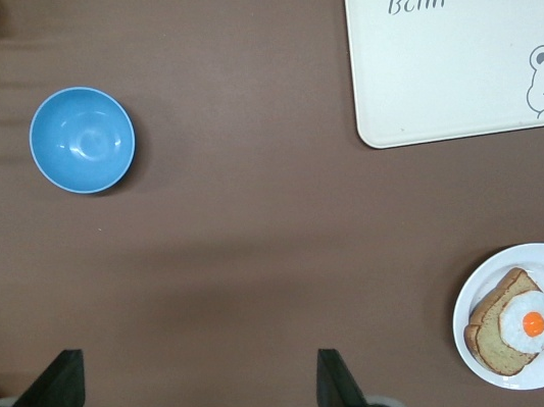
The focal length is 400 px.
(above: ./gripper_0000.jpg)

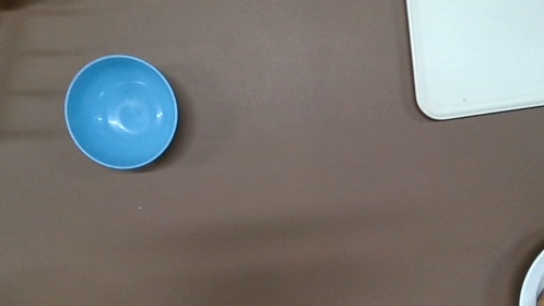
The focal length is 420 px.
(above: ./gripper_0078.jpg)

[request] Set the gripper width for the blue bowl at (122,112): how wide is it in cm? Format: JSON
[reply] {"value_cm": 13.9}
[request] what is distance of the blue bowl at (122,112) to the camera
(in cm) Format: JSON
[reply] {"value_cm": 54.9}
